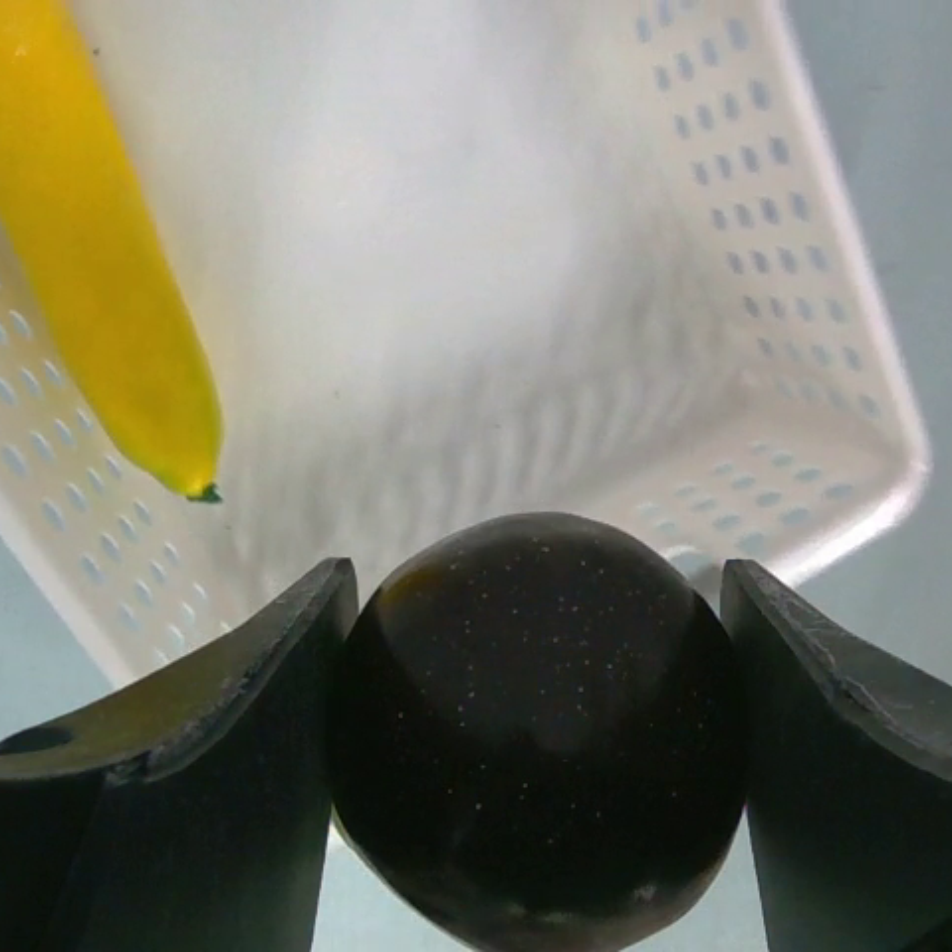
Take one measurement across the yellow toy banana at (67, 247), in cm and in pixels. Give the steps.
Real size ≈ 3.3 cm
Edge pixels: (22, 267), (150, 212)
Size in the image = √((150 − 22)² + (267 − 212)²) = 139 px
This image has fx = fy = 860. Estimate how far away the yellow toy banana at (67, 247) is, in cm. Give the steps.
Distance = focal length × real size ÷ size in the image = 860 × 3.3 ÷ 139 = 20.4 cm
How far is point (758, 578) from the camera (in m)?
0.13
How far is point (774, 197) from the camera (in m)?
0.23
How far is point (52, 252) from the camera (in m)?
0.21
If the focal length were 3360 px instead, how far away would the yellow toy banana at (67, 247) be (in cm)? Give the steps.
Distance = focal length × real size ÷ size in the image = 3360 × 3.3 ÷ 139 = 79.8 cm
